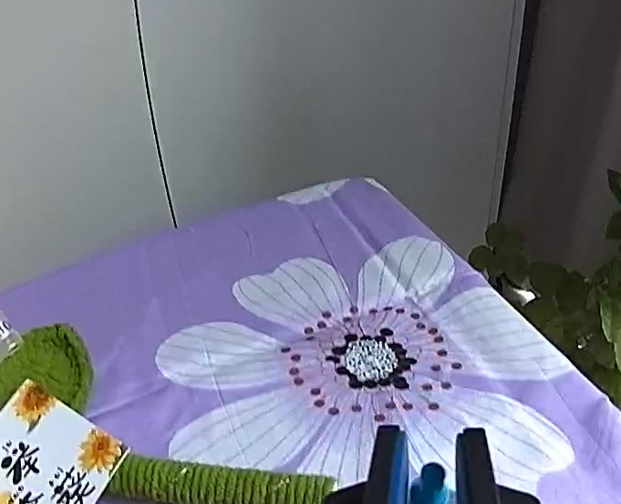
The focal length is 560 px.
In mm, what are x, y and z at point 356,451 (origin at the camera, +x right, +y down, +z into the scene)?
(22, 107, 287)

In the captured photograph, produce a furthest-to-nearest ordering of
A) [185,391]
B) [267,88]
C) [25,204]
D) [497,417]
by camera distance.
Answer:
1. [267,88]
2. [25,204]
3. [185,391]
4. [497,417]

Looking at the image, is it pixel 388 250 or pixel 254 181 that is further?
pixel 254 181

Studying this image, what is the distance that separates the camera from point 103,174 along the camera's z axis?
62.8 cm

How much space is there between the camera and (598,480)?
0.25 m

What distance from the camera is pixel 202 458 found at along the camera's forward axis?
29.0 cm

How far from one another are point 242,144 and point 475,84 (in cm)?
35.7

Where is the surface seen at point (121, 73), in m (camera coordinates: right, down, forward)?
(-0.215, -0.196, 0.575)

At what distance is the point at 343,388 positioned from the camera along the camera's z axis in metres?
0.32

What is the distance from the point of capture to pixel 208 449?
29.6 centimetres

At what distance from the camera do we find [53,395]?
31.7 centimetres

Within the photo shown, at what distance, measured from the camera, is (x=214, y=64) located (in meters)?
0.62

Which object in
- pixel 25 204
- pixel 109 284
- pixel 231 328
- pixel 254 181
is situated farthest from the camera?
pixel 254 181

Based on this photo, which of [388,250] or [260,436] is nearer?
[260,436]

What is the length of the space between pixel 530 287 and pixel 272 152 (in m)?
0.37

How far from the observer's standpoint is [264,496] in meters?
0.25

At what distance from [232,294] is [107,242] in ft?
1.12

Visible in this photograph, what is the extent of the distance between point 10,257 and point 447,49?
0.63 metres

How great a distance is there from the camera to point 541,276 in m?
0.66

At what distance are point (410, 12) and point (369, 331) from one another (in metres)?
0.49

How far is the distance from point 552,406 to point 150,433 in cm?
23.6

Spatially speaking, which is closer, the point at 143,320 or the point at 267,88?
the point at 143,320

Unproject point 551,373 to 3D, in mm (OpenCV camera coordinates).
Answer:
(145, 74, 312)
